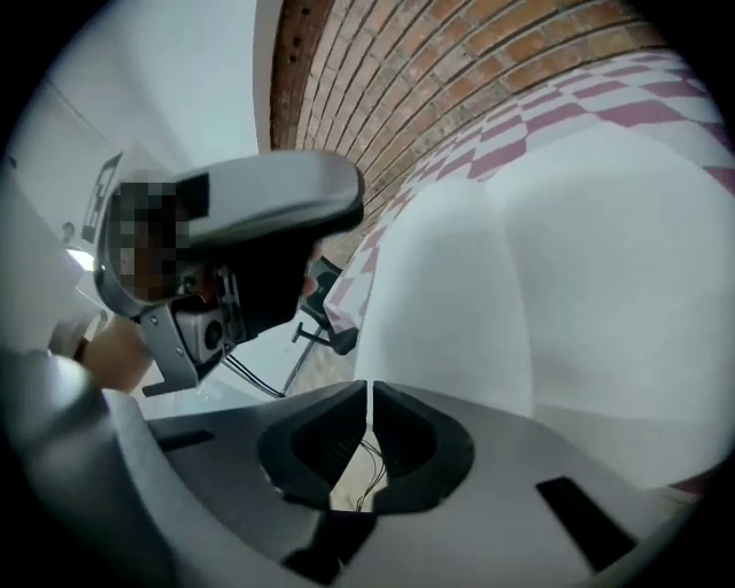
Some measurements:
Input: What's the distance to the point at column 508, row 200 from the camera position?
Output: 102 millimetres
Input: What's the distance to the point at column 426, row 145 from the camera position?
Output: 461 millimetres
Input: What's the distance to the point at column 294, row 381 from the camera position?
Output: 2779 millimetres
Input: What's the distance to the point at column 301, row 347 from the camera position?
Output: 2770 millimetres
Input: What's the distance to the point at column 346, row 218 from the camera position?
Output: 89 millimetres
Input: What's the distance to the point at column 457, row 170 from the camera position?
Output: 224 millimetres
